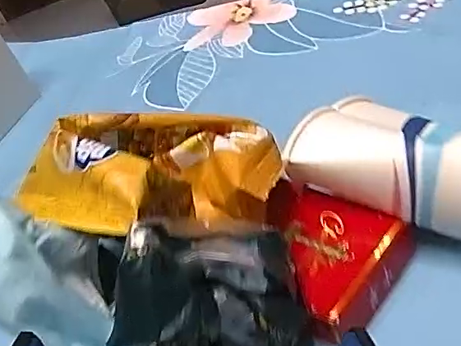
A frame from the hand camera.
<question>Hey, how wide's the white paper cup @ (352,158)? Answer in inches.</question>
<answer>About 1.3 in.</answer>
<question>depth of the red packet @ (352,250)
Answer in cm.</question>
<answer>19.8 cm.</answer>
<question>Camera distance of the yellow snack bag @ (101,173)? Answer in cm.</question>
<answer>Maybe 18.6 cm.</answer>
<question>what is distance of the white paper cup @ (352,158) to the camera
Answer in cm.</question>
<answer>Looks like 19.8 cm.</answer>
